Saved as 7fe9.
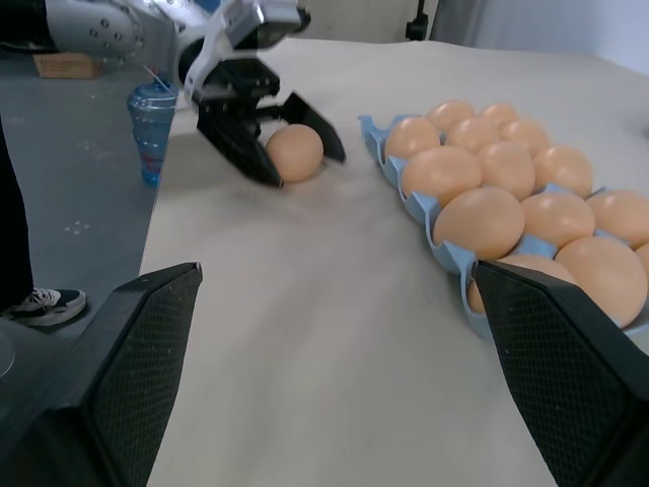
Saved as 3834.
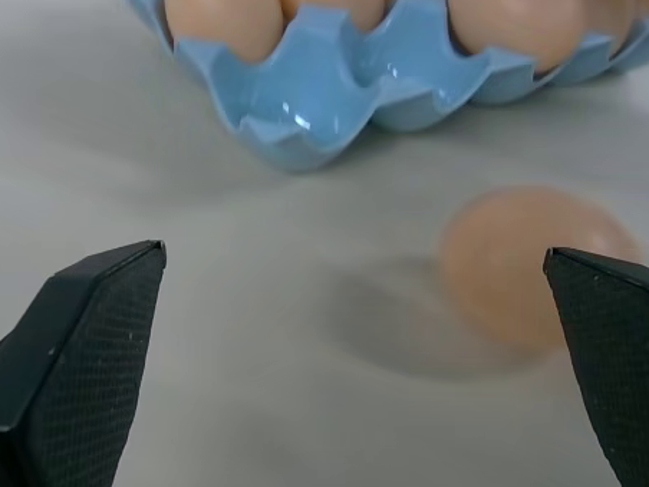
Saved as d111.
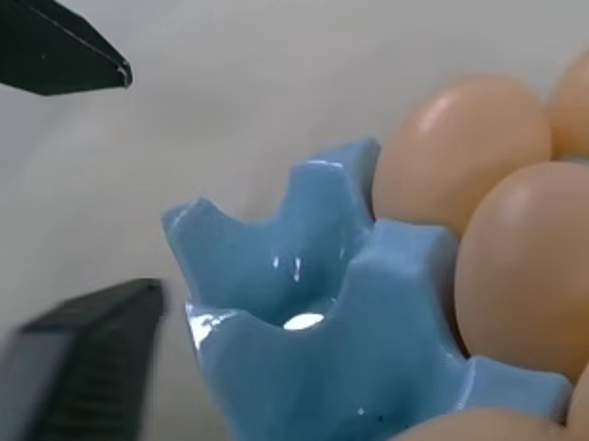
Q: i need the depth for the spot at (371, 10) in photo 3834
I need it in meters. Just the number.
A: 0.202
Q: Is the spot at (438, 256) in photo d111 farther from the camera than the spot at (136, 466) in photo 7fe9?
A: Yep.
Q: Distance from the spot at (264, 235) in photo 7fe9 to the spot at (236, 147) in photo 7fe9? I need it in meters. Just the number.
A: 0.069
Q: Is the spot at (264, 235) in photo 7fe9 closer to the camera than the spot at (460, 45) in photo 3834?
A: Nope.
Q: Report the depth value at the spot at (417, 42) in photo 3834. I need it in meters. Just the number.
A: 0.205
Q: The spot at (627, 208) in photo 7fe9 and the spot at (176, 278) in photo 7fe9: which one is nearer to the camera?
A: spot at (176, 278) in photo 7fe9
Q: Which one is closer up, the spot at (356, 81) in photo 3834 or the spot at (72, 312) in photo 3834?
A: spot at (72, 312) in photo 3834
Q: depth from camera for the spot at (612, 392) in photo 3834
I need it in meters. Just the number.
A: 0.083
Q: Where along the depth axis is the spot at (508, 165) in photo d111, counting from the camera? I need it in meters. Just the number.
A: 0.169
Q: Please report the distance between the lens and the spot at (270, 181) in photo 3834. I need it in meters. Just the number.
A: 0.201
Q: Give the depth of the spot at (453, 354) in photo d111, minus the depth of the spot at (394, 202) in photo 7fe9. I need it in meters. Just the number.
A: -0.156
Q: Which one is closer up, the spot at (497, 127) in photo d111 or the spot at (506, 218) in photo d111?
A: spot at (506, 218) in photo d111
